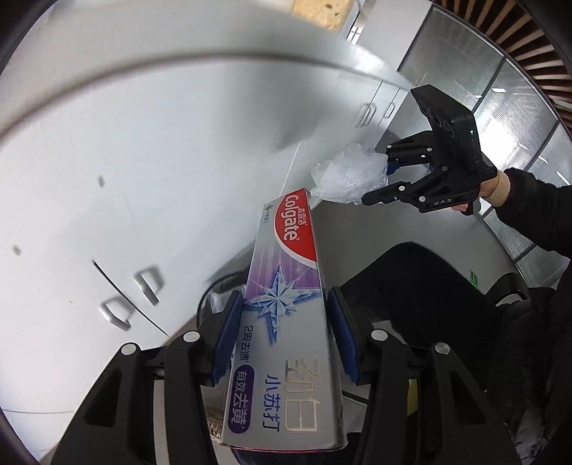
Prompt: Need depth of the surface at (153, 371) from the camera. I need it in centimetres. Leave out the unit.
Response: 6.3

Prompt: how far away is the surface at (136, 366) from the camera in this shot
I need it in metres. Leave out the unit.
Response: 0.057

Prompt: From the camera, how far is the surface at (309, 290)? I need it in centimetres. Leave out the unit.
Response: 12.0

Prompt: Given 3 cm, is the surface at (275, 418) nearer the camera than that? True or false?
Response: false

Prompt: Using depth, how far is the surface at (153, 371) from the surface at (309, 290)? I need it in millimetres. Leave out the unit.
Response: 89

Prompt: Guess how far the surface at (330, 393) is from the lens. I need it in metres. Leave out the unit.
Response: 0.070

